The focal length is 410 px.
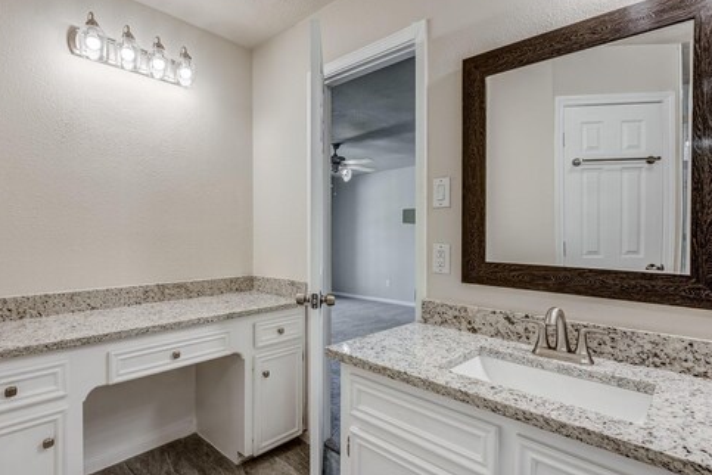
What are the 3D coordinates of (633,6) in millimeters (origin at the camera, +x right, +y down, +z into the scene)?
(805, -682, 1261)

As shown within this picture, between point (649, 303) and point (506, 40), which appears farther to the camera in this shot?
point (506, 40)

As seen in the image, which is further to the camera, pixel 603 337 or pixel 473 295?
pixel 473 295

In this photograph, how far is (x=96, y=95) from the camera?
1.83 metres

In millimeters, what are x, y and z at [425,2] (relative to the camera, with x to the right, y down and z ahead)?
(284, -997, 1721)

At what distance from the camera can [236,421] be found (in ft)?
6.74

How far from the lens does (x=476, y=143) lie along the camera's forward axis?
61.7 inches

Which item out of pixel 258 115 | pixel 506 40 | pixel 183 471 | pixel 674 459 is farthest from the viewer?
pixel 258 115

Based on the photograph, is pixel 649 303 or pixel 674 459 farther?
pixel 649 303

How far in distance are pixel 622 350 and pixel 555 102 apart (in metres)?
0.80

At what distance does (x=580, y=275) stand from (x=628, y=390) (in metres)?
0.36

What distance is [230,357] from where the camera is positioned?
2.08 metres

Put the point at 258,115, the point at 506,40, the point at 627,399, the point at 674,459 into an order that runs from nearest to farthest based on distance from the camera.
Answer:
the point at 674,459
the point at 627,399
the point at 506,40
the point at 258,115

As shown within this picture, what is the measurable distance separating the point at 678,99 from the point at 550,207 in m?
0.43

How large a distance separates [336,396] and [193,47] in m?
2.39

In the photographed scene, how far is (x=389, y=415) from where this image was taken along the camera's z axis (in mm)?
1224

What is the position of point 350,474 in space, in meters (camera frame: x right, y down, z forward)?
(-0.03, 0.76, 1.34)

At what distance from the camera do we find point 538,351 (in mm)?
1337

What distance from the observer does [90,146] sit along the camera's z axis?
1824 millimetres

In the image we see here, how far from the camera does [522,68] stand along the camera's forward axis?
57.8 inches

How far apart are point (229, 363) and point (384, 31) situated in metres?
1.81

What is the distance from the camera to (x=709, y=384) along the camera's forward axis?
1136 mm

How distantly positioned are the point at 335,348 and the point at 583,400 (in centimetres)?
71
